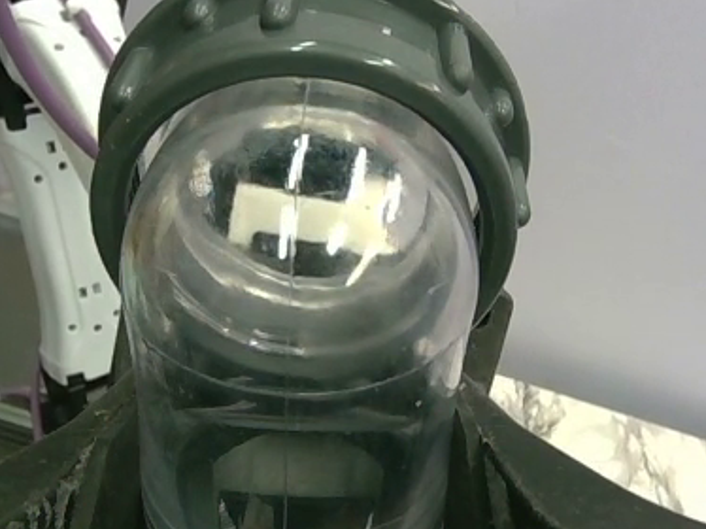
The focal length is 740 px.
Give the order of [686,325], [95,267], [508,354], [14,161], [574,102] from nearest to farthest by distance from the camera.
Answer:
[14,161], [95,267], [574,102], [686,325], [508,354]

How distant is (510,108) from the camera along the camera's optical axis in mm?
106

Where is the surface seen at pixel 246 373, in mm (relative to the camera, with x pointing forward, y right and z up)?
(86, -12, -13)

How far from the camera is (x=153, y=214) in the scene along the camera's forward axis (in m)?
0.091

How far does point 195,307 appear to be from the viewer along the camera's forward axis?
0.085 metres

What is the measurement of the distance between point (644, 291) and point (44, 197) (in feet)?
1.998

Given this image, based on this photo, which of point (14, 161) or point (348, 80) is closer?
point (348, 80)

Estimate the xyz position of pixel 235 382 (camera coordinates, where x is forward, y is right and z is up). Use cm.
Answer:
(8.7, -1.4, -1.4)

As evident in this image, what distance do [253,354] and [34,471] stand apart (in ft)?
0.104

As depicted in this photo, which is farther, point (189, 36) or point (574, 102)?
point (574, 102)

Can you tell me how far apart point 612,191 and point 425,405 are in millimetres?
679

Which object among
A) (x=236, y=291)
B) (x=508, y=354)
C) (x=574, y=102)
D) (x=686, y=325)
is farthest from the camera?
(x=508, y=354)

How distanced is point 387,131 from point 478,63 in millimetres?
21

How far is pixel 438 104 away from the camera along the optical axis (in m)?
0.096

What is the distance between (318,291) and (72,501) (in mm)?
39

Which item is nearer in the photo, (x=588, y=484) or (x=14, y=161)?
(x=588, y=484)

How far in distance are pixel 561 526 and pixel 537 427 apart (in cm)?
79.7

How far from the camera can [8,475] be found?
0.287 ft

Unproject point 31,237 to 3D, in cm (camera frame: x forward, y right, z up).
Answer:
(50.9, -22.4, 1.9)

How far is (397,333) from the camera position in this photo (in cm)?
8.8

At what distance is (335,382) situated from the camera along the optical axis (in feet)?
0.285

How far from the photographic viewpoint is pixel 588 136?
2.265 feet

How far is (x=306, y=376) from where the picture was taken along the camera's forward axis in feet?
0.282
